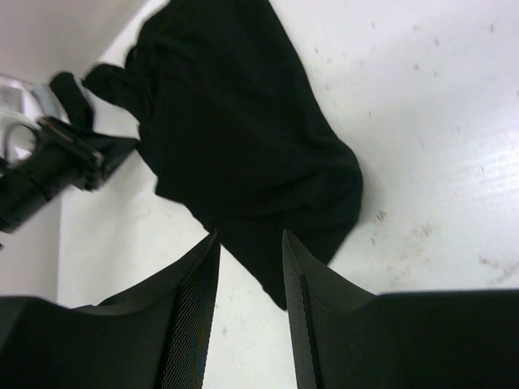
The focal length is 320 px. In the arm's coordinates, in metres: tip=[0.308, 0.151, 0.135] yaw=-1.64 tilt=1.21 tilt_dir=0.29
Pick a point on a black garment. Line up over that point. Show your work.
Black garment: at (240, 146)
Going straight down, the gripper lands at: (365, 245)
Error right in the image ≈ -0.112 m
Error up in the image ≈ 0.100 m
Image right, in the arm's axes = (cos(yaw), sin(yaw)) = (cos(-1.64), sin(-1.64)) = (-0.069, -0.998)
Image up, in the arm's axes = (-sin(yaw), cos(yaw)) = (0.998, -0.069)
Move = error right × image right + error up × image up = -0.112 × (-0.069, -0.998) + 0.100 × (0.998, -0.069) = (0.108, 0.105) m
Goal = tip + move = (0.308, 0.151) + (0.108, 0.105) = (0.416, 0.256) m
Distance to move = √(0.108² + 0.105²) = 0.151 m
Lined up before the move (within 0.02 m)? 0.151 ≥ 0.02, so no
